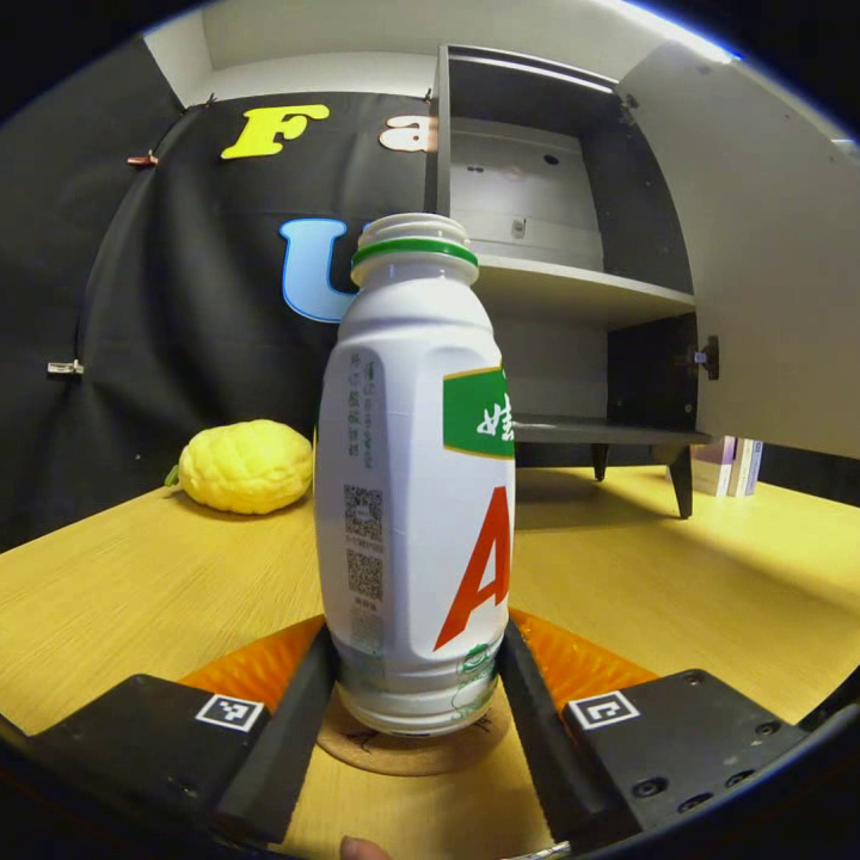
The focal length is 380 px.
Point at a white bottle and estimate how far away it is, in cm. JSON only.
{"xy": [417, 478], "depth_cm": 8.9}
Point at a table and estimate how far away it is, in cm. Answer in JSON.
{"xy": [130, 585], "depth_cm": 22.7}
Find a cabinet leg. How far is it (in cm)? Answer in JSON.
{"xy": [682, 477], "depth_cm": 41.3}
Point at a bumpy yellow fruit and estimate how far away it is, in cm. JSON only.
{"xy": [246, 466], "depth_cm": 40.8}
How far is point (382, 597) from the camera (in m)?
0.093
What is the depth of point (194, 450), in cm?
42.7
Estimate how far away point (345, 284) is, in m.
0.777
